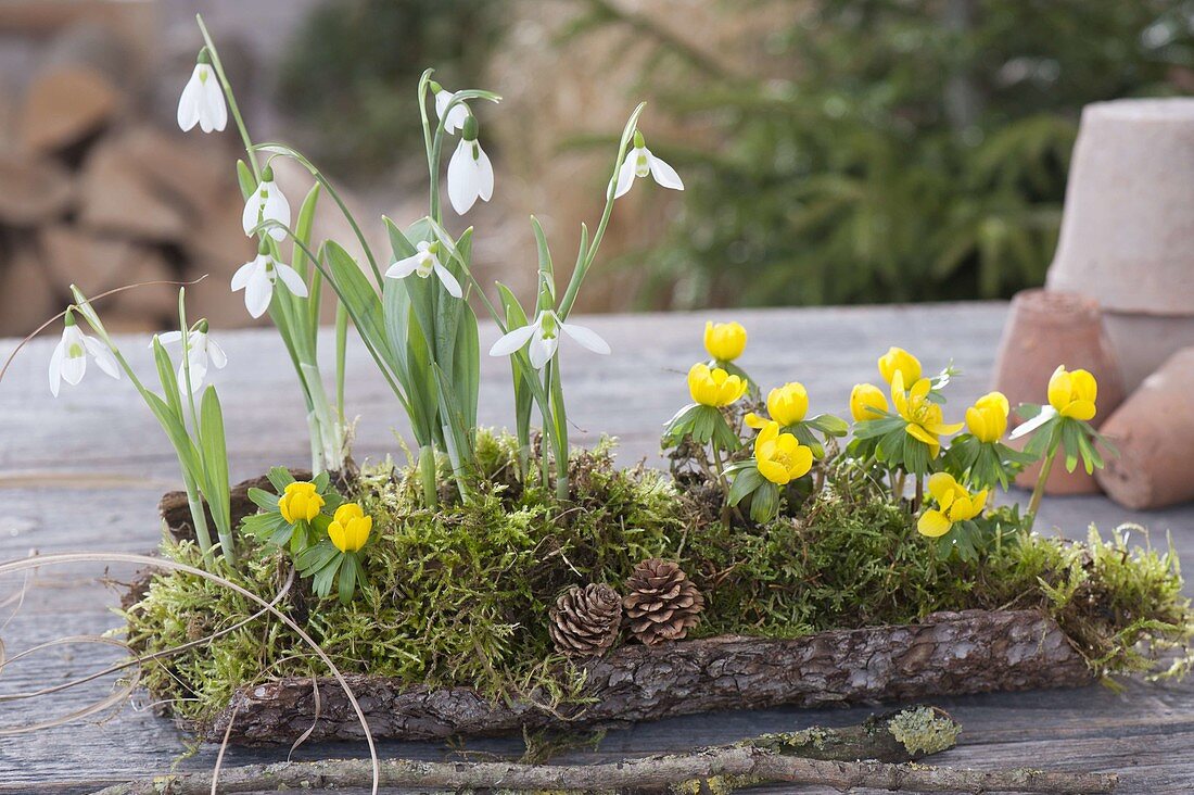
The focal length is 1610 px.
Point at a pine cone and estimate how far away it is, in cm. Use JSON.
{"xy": [661, 602], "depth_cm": 67.6}
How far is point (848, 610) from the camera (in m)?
0.71
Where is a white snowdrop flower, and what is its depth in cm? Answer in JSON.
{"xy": [546, 339], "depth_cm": 63.4}
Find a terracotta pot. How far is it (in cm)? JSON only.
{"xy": [1041, 354], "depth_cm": 90.9}
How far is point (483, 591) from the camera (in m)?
0.68
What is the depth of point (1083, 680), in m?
0.73
